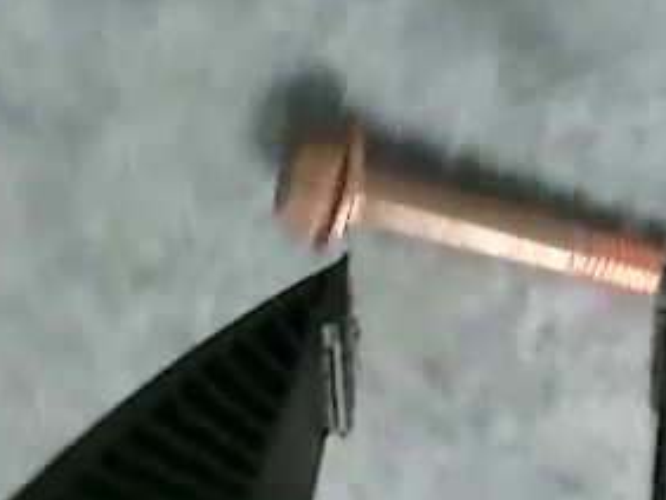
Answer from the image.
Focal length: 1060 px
When you look at this picture and think about how far things are from the camera, which would you say is nearer, the point at (3, 446) or the point at (367, 5)? -> The point at (367, 5)
Check which of the copper bolt seen at (459, 222) and the point at (114, 475) is farther from the camera. -> The copper bolt seen at (459, 222)
I'd like the distance from the camera to the point at (60, 60). Roughly is fine. -> 160 millimetres
Estimate the camera's range to the point at (558, 435). Roughly is fine. -> 184 millimetres
